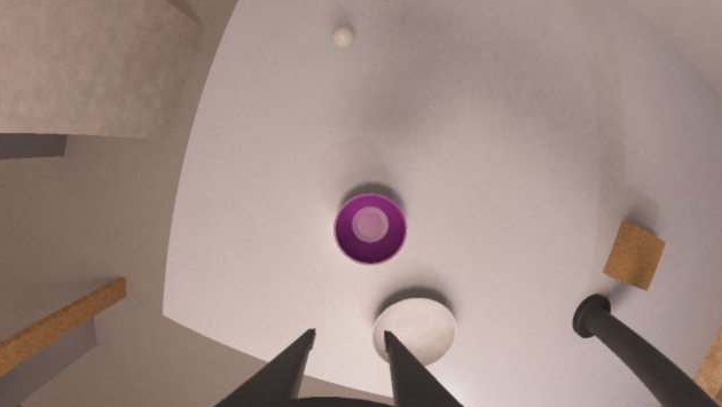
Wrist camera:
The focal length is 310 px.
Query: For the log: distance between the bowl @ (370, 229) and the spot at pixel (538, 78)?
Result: Around 363 millimeters.
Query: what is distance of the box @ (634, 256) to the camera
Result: I'd say 412 millimeters.
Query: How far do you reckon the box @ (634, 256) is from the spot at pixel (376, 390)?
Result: It's about 537 millimeters.
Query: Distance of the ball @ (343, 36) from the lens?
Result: About 393 millimeters.
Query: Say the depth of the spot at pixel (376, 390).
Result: Close to 502 millimeters.
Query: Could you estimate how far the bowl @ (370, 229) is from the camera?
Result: That's 458 millimeters.
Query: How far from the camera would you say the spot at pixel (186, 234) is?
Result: The camera is 473 millimeters from the spot at pixel (186, 234).
